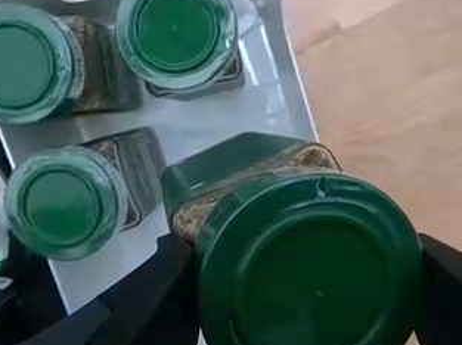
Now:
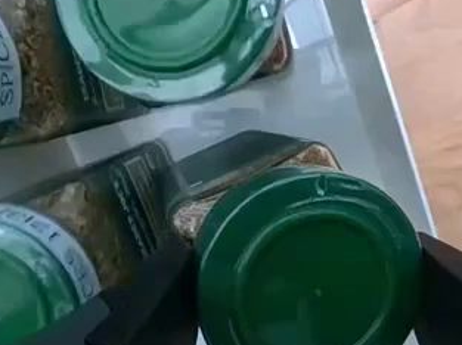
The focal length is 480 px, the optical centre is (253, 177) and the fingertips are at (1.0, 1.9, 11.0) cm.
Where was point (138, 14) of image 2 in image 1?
[157, 40]
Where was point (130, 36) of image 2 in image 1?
[153, 52]
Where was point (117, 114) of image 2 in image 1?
[124, 105]
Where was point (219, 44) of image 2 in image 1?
[203, 59]
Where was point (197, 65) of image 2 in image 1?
[190, 70]
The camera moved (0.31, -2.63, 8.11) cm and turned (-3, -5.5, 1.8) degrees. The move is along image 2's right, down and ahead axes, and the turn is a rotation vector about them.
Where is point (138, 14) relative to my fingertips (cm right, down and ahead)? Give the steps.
In image 1: (157, 40)
Lens distortion: small
Without the rotation = (157, 40) rotated by (3, 5.5, -1.8) degrees = (198, 17)
Disparity in x = 198 − 138 = 60 px
Pixels from centre = 198 − 253 = -55 px
Depth = (focal length × move right − pixels from centre × move ahead) / disparity = (480 × 0.31 − (-55) × 8.11) / 60 = (148.8 − (-446.05)) / 60 = 594.85 / 60 = 9.9 cm
Right of the camera = (x − centre x) × depth / focal length = (138 − 253) × 9.9 / 480 = -2.4 cm
Down from the camera = (y − centre y) × depth / focal length = (14 − 177) × 9.9 / 480 = -3.4 cm
From the fingertips = (right, down, depth) − fingertips = (-2.4, -3.4, 9.9) − (1.0, 1.9, 11.0) = (-3.4, -5.3, -1.1) cm
Between the fingers? no
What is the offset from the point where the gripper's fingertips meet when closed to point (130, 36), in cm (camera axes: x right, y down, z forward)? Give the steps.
In image 1: (153, 52)
Lens distortion: small
Without the rotation = (153, 52) rotated by (3, 5.5, -1.8) degrees = (195, 29)
Disparity in x = 195 − 130 = 65 px
Pixels from centre = 195 − 253 = -58 px
Depth = (focal length × move right − pixels from centre × move ahead) / disparity = (480 × 0.31 − (-58) × 8.11) / 65 = (148.8 − (-470.38)) / 65 = 619.18 / 65 = 9.5 cm
Right of the camera = (x − centre x) × depth / focal length = (130 − 253) × 9.5 / 480 = -2.4 cm
Down from the camera = (y − centre y) × depth / focal length = (36 − 177) × 9.5 / 480 = -2.8 cm
From the fingertips = (right, down, depth) − fingertips = (-2.4, -2.8, 9.5) − (1.0, 1.9, 11.0) = (-3.4, -4.7, -1.5) cm
Between the fingers? no
